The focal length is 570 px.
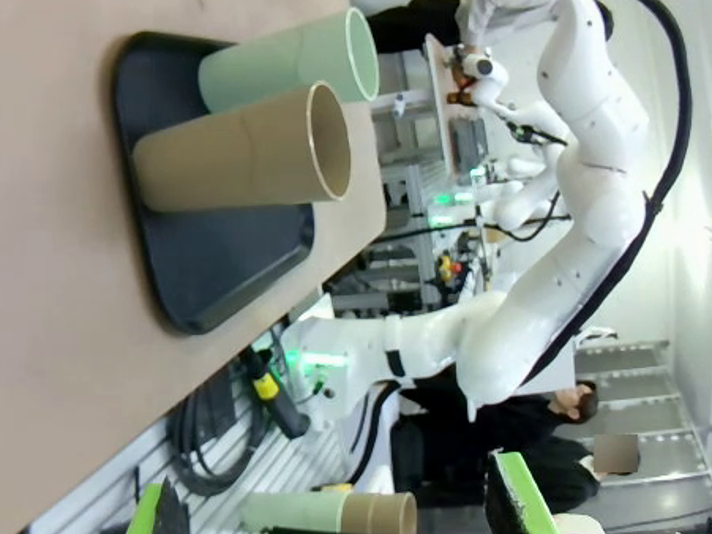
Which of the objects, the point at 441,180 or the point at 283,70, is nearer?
the point at 283,70

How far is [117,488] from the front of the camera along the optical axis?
558mm

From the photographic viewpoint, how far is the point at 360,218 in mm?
976

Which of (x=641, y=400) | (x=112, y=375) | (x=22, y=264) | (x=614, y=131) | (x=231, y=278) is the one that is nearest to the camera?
(x=22, y=264)

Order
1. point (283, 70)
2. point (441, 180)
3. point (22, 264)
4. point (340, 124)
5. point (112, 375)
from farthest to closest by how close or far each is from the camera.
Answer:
point (441, 180) > point (283, 70) > point (340, 124) > point (112, 375) > point (22, 264)

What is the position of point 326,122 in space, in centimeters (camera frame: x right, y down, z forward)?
(-2.2, -11.0, 43.0)

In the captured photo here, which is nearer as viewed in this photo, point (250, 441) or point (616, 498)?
point (250, 441)

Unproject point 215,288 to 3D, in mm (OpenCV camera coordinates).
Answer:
(-130, 20, 526)

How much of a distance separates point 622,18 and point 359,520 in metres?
5.01

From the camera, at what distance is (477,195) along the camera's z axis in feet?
8.91

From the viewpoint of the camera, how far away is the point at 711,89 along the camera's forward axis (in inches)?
135.86

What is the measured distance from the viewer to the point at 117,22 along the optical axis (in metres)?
0.41

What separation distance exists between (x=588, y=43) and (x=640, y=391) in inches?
181.30

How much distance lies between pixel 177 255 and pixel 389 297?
2.17 m

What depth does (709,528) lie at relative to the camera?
1.904 ft

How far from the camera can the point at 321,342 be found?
1006mm

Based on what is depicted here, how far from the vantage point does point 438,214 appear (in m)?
2.58

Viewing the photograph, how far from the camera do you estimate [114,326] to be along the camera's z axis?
393mm

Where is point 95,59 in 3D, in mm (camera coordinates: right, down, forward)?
(-194, -158, 385)

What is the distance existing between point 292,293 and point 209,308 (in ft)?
0.62

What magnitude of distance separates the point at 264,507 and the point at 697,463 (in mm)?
3873

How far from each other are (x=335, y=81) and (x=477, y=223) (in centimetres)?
192.9

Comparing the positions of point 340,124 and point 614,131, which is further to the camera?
point 614,131
